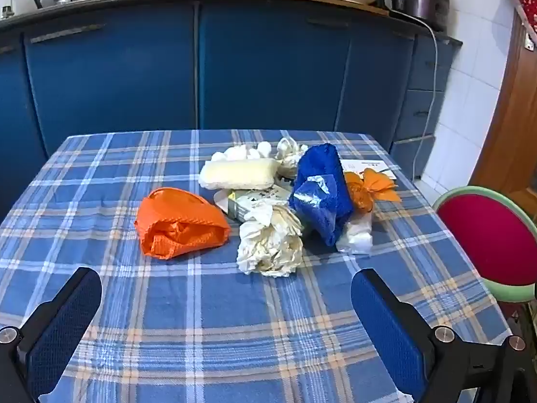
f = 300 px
Q: The blue plaid cloth at <201, 369> is the goal; which way does the orange wrapper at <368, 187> move relative to the camera: farther or closer?
A: closer
Q: Is the orange bag at <175, 223> narrow enough for the robot's fingers, which open to 0.1 m?
A: yep
Q: To bring the orange wrapper to the blue plaid cloth at <201, 369>, should the robot move it toward the left or the right side of the image?
A: left
Q: Which horizontal direction does the orange bag at <175, 223> take toward the orange wrapper in this image, right or left?
A: right
Q: Image-space vertical direction needed to move the orange wrapper onto the blue plaid cloth at <201, 369>: up or down?
A: down
Q: Up or down in the image: which way must the orange bag at <175, 223> move to reach the blue plaid cloth at <201, 369>?
A: down
